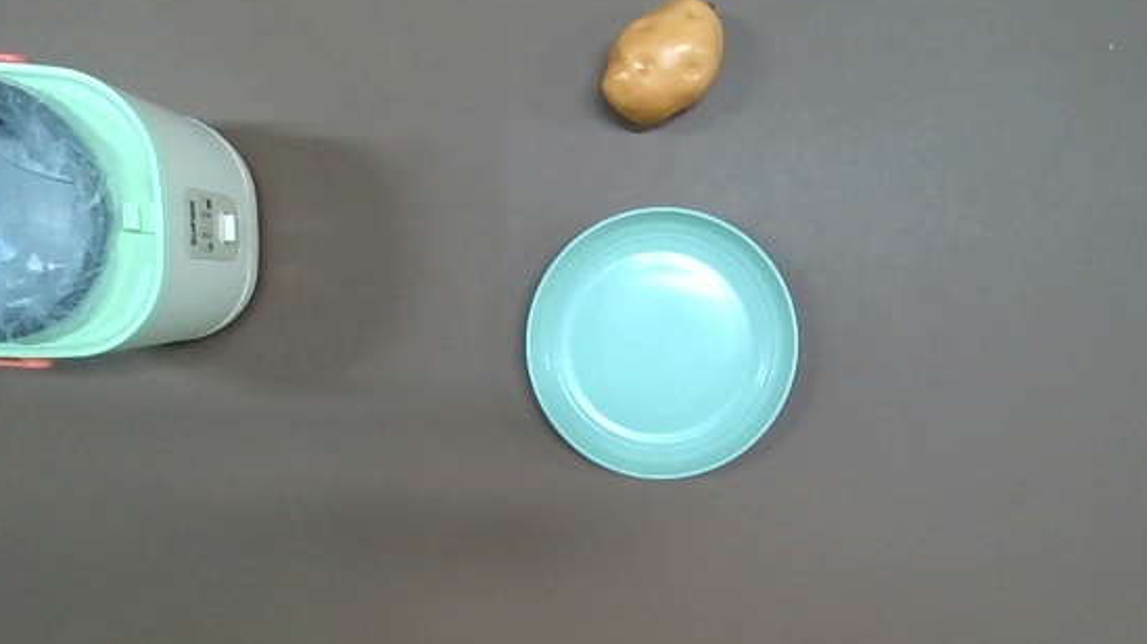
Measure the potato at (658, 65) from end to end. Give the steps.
Real size ≈ 9.0 cm
Edges: (604, 96), (722, 29)
Apparent size = √((722 - 604)² + (96 - 29)²) = 136 px
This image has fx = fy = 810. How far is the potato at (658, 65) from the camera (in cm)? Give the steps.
Distance from the camera = focal length × real size / apparent size = 810 × 9.0 / 136 = 53.6 cm
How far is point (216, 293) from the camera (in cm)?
53.6
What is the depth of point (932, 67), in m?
0.576
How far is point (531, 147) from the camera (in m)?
0.591
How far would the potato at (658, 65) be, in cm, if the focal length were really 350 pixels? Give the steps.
Distance from the camera = focal length × real size / apparent size = 350 × 9.0 / 136 = 23.2 cm
